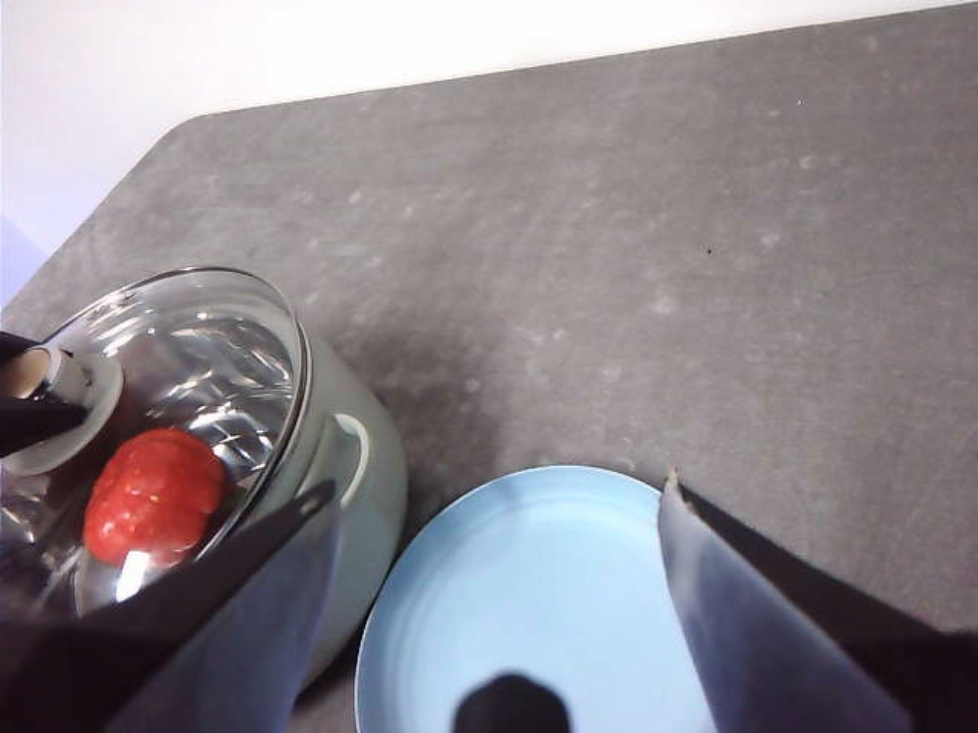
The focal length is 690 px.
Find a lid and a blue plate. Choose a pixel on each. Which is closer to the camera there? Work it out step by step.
Lid: pixel (205, 342), depth ≈ 44.5 cm
Blue plate: pixel (535, 581), depth ≈ 38.3 cm
Compare the depths: 38.3 < 44.5
Closer to the camera: blue plate
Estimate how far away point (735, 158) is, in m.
0.540
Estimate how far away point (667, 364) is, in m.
0.443
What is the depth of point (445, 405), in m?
0.485
